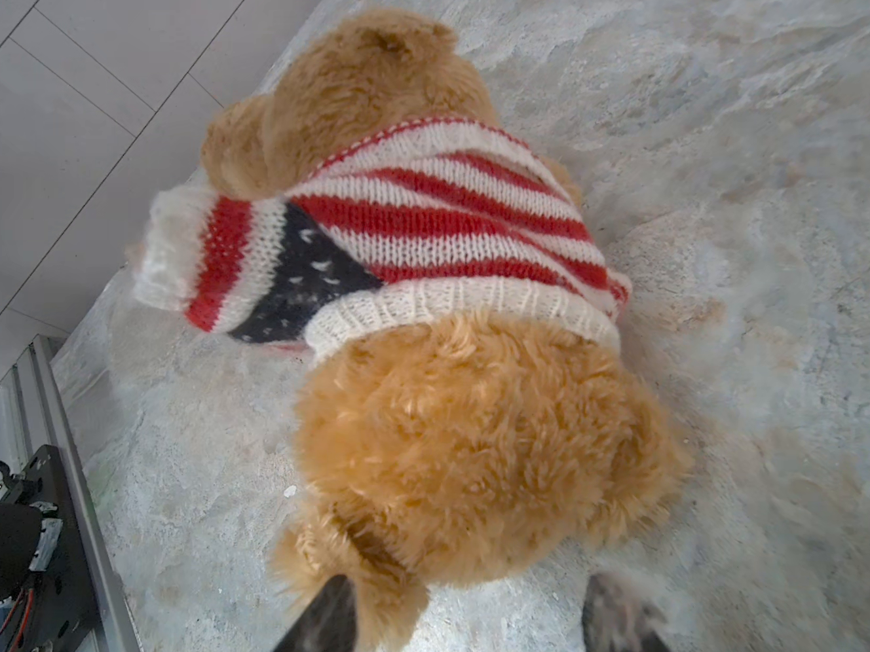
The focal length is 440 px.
- lateral gap from the gripper to the fluffy golden-brown teddy bear at [381, 232] (m; count right as positive): -0.02
- the sweater at [434, 224] distance along gripper axis (m): 0.07
- remaining fingertip advance to the fluffy golden-brown teddy bear at [381, 232] (m): 0.07
